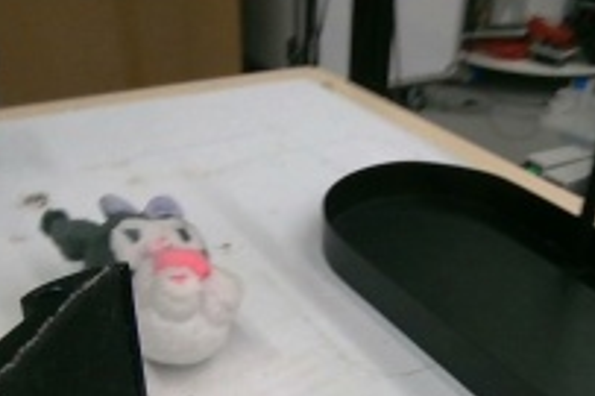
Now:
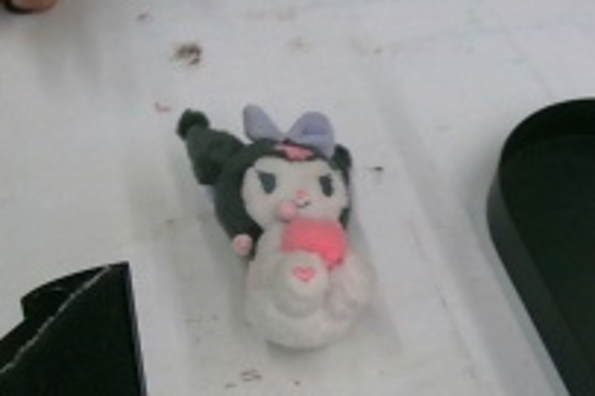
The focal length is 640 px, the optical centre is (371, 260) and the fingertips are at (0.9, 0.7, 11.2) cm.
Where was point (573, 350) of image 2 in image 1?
[426, 317]
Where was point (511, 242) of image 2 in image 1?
[351, 260]
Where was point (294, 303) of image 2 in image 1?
[174, 305]
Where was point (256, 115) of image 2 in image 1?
[112, 200]
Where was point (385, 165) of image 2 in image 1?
[232, 242]
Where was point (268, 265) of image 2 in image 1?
[144, 288]
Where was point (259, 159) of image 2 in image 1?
[121, 221]
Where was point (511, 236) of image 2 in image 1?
[349, 256]
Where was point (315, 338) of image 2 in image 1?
[198, 343]
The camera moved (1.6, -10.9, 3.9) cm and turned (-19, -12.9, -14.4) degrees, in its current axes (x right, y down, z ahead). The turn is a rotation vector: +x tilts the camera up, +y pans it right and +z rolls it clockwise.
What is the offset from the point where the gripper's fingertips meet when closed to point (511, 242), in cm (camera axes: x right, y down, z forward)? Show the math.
In image 1: (351, 260)
Lens distortion: small
With the camera's turn undone = (351, 260) rotated by (19, 12.9, 14.4) degrees = (529, 53)
Shift in y = 53 - 242 = -189 px
Pixels from centre = 53 - 260 = -207 px
Depth = (focal length * move down - pixels from centre * move ahead) / shift = (640 * (-10.9) - (-207) * 3.9) / (-189) = (-6976 - (-807.3)) / (-189) = -6168.7 / (-189) = 32.6 cm
Right of the camera = (x - centre x) * depth / focal length = (511 - 371) * 32.6 / 640 = 7.1 cm
Down from the camera = (y - centre y) * depth / focal length = (242 - 260) * 32.6 / 640 = -0.9 cm
Offset = (right, down, depth) - fingertips = (7.1, -0.9, 32.6) - (0.9, 0.7, 11.2) = (6.2, -1.6, 21.4) cm
Between the fingers? no
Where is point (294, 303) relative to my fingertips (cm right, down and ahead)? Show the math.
In image 1: (174, 305)
Lens distortion: small
With the camera's turn undone = (174, 305) rotated by (19, 12.9, 14.4) degrees = (341, 60)
Shift in y = 60 - 303 = -243 px
Pixels from centre = 60 - 260 = -200 px
Depth = (focal length * move down - pixels from centre * move ahead) / shift = (640 * (-10.9) - (-200) * 3.9) / (-243) = (-6976 - (-780)) / (-243) = -6196 / (-243) = 25.5 cm
Right of the camera = (x - centre x) * depth / focal length = (294 - 371) * 25.5 / 640 = -3.1 cm
Down from the camera = (y - centre y) * depth / focal length = (303 - 260) * 25.5 / 640 = 1.7 cm
Offset = (right, down, depth) - fingertips = (-3.1, 1.7, 25.5) - (0.9, 0.7, 11.2) = (-4.0, 1.0, 14.3) cm
Between the fingers? no
